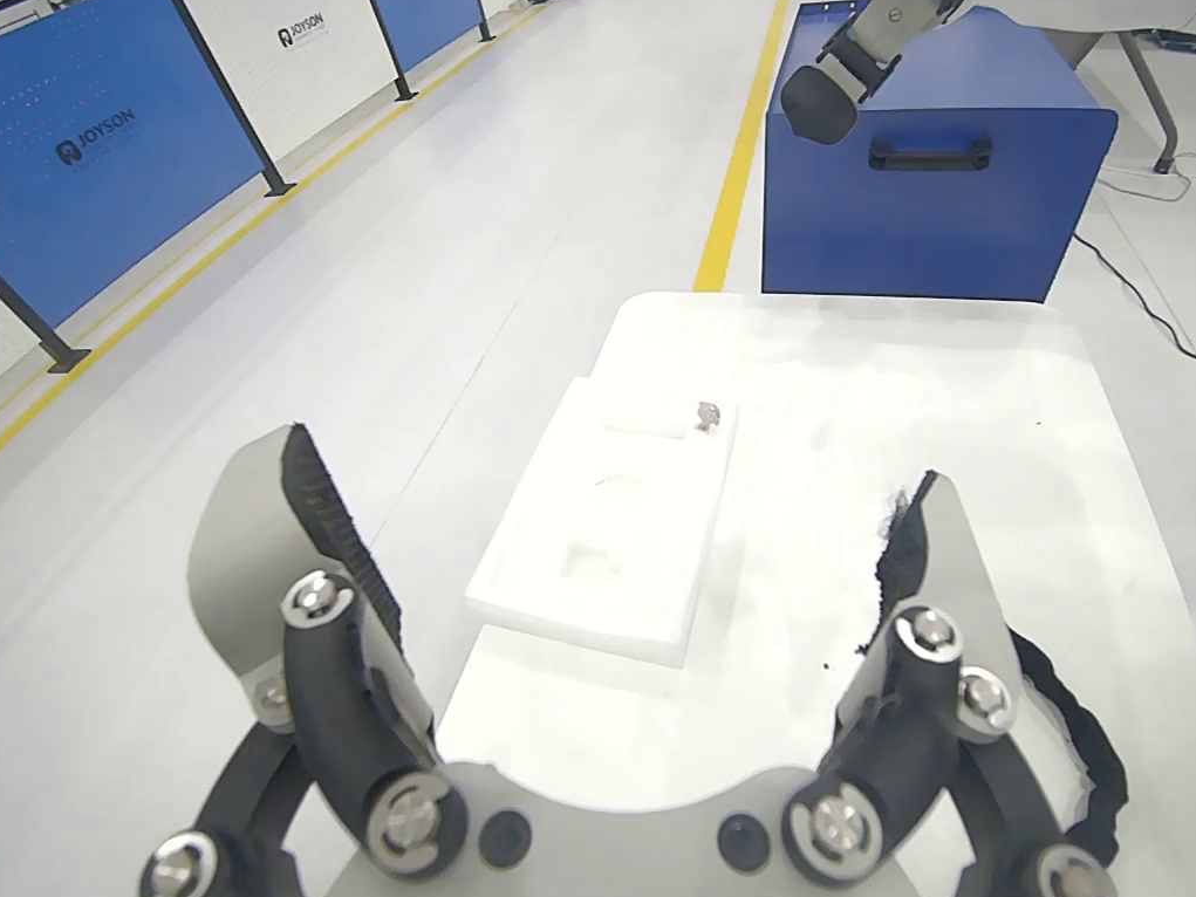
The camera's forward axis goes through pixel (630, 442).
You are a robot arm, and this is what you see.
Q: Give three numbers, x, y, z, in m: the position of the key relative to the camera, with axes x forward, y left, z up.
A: (0.616, -0.085, 0.035)
